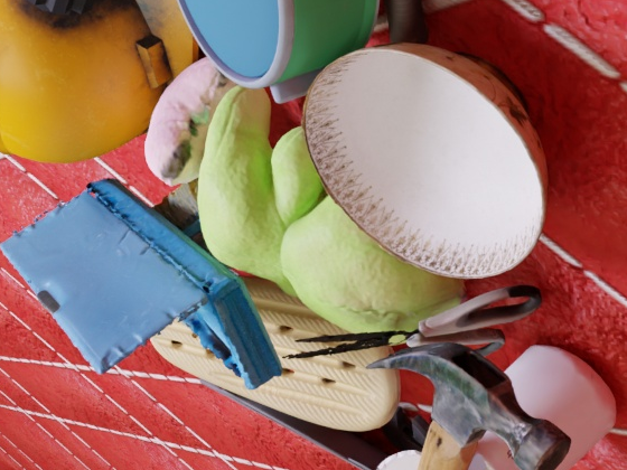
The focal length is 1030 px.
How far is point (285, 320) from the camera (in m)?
0.794
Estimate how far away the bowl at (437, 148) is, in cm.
54.9
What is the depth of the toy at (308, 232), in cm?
65.9
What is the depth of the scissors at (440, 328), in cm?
63.6
